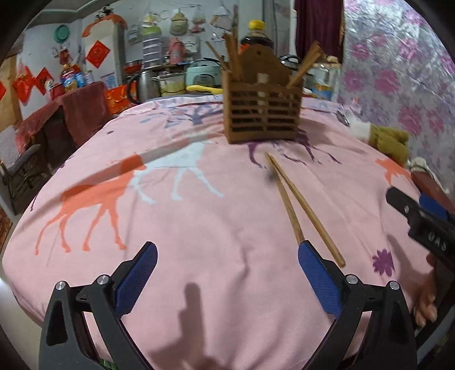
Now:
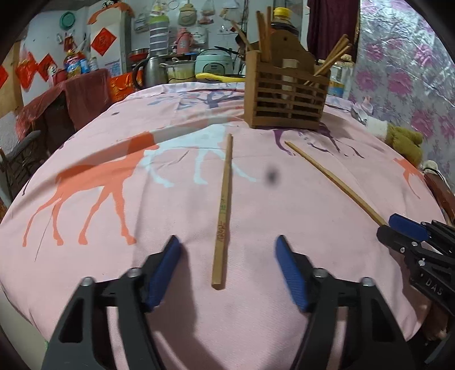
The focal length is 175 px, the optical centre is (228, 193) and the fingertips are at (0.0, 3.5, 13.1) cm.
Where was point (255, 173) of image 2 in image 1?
[224, 189]
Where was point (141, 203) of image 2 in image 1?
[131, 217]
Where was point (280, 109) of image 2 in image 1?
[255, 123]
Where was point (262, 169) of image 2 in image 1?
[232, 184]
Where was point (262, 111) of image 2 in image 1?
[237, 127]
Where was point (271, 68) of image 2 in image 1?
[243, 86]
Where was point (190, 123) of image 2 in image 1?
[173, 143]
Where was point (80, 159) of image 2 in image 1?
[81, 180]
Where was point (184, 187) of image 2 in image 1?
[164, 203]
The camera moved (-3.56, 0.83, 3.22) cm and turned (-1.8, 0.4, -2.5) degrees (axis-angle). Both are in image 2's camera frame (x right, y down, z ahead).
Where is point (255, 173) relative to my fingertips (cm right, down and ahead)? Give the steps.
In image 1: (224, 189)
Lens distortion: small
Without the rotation = (224, 189) rotated by (1.8, -0.4, 2.5) degrees = (223, 183)
Parallax in x = 223 - 255 = -32 px
Pixels from centre = 223 - 228 = -5 px
Depth = (focal length * move right - pixels from centre * move ahead) / parallax = (175 * (-3.56) - (-5) * 3.22) / (-32) = (-623 - (-16.1)) / (-32) = -606.9 / (-32) = 19.0 cm
Right of the camera = (x - centre x) * depth / focal length = (255 - 228) * 19.0 / 175 = 2.9 cm
Down from the camera = (y - centre y) * depth / focal length = (173 - 193) * 19.0 / 175 = -2.2 cm
Offset = (right, down, depth) - fingertips = (2.9, -2.2, 19.0) - (0.0, 3.5, 13.1) = (2.9, -5.7, 5.9) cm
Between the fingers? no
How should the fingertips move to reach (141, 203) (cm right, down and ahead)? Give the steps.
In image 1: (131, 217)
Lens distortion: too large to triangulate
Depth by eye ~ 14.9 cm
Right of the camera ~ -8.1 cm
Down from the camera ~ 0.9 cm
Offset = (right, down, depth) - fingertips = (-8.1, 0.9, 14.9) - (0.0, 3.5, 13.1) = (-8.1, -2.6, 1.8) cm
Between the fingers? no
